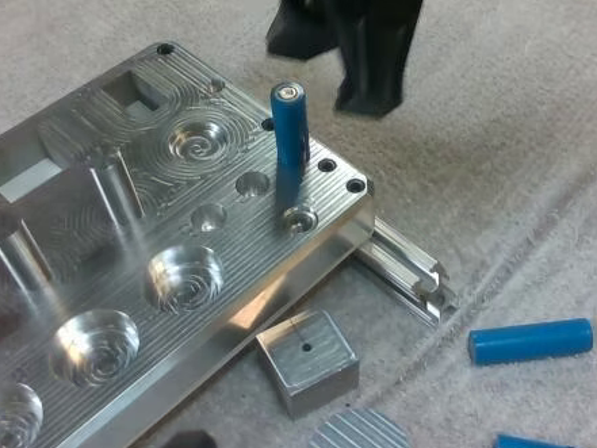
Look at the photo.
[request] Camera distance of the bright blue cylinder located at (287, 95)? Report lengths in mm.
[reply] The camera is 423 mm from the bright blue cylinder located at (287, 95).
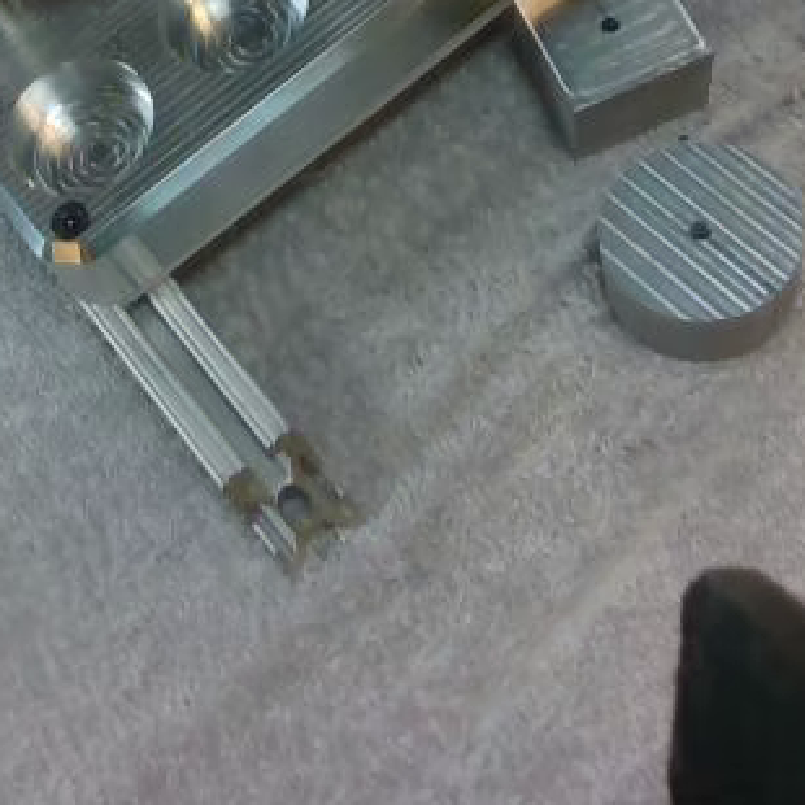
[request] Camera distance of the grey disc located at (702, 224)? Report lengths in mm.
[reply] The camera is 396 mm from the grey disc located at (702, 224).
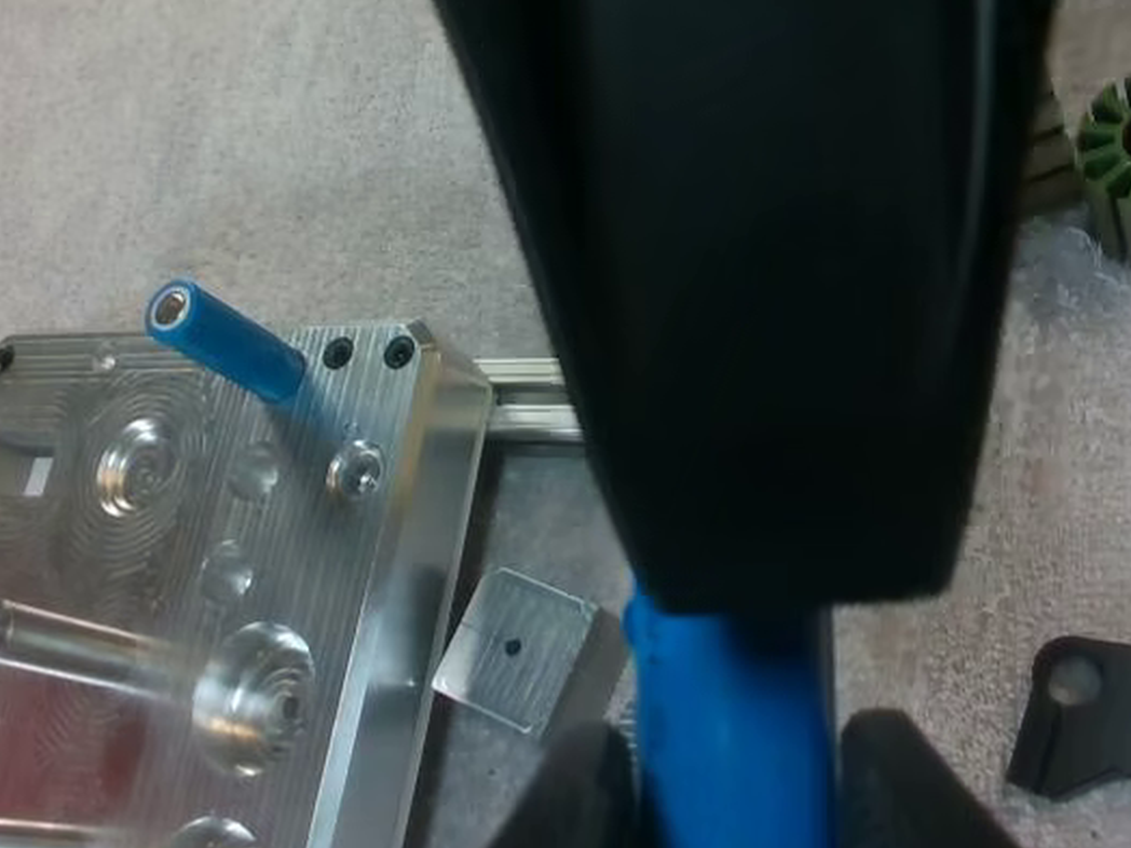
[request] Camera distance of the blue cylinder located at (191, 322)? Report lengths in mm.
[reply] The camera is 355 mm from the blue cylinder located at (191, 322).
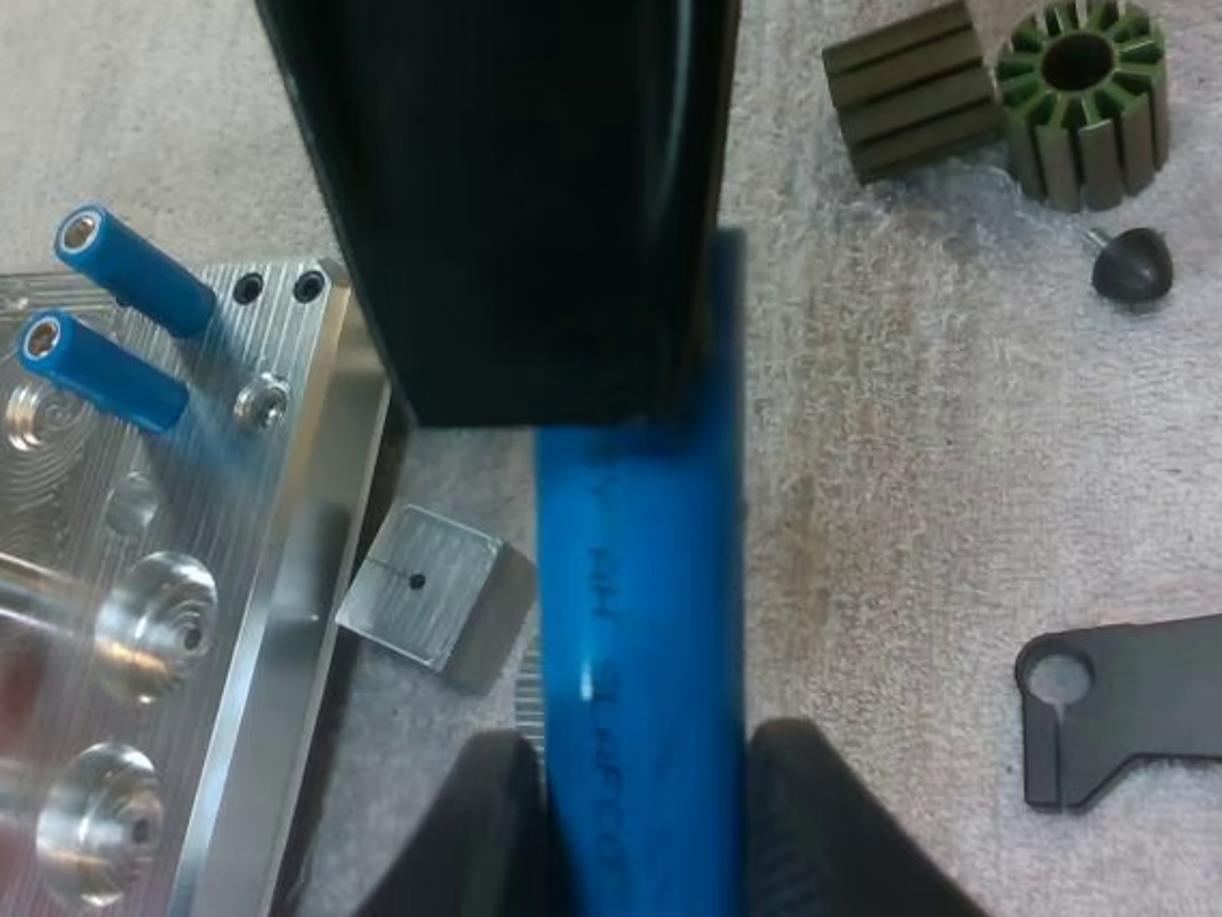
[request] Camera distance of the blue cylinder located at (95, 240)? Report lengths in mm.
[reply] The camera is 352 mm from the blue cylinder located at (95, 240).
